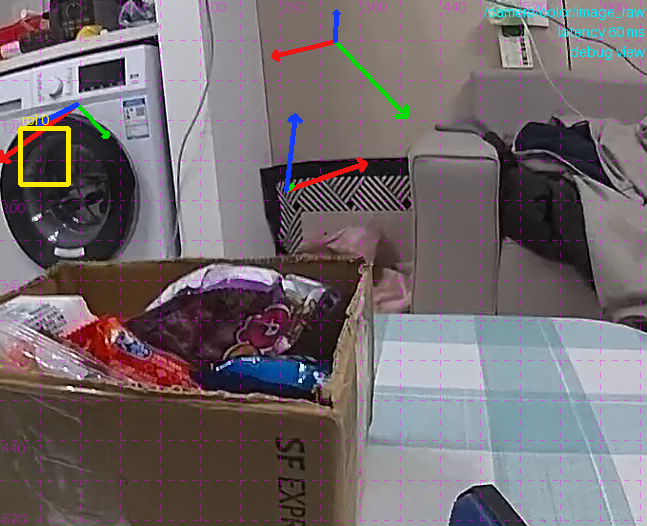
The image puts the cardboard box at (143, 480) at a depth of 19.9cm.
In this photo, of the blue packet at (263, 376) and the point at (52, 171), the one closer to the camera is the blue packet at (263, 376).
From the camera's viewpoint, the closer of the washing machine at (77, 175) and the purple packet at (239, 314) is the purple packet.
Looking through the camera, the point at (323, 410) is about 17.9cm away.
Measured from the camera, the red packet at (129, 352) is 26.5cm away.
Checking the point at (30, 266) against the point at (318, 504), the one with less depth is the point at (318, 504).
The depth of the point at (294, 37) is 257.8cm.
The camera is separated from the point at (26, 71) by 181.4cm.
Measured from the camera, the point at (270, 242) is 262.7cm away.
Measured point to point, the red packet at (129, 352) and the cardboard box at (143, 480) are 8.0cm apart.
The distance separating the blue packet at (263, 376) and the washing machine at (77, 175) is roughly 191.5cm.
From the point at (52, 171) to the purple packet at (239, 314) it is 191.2cm.
